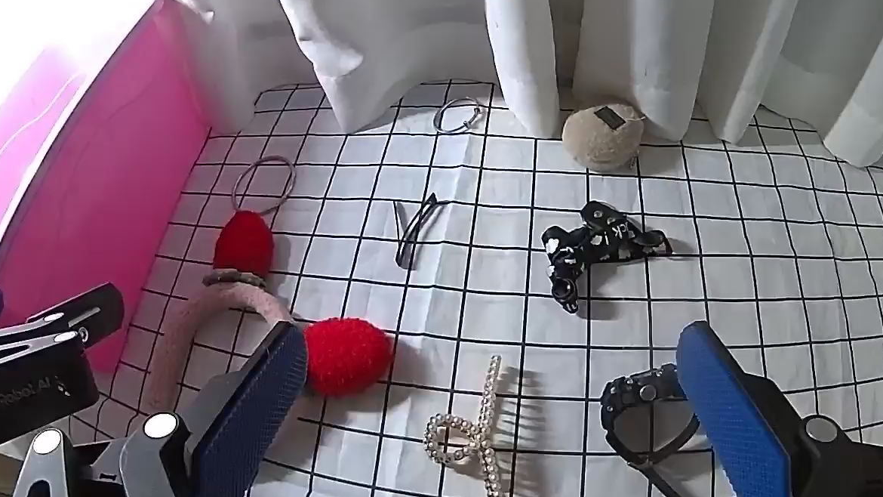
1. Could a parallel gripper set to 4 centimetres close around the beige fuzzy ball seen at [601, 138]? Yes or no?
no
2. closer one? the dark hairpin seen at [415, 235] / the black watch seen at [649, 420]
the black watch
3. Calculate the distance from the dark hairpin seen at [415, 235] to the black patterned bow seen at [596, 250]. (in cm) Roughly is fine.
around 15 centimetres
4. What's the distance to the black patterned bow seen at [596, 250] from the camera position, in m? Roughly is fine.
around 0.35 metres
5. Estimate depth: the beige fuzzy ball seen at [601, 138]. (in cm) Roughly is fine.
around 38 centimetres
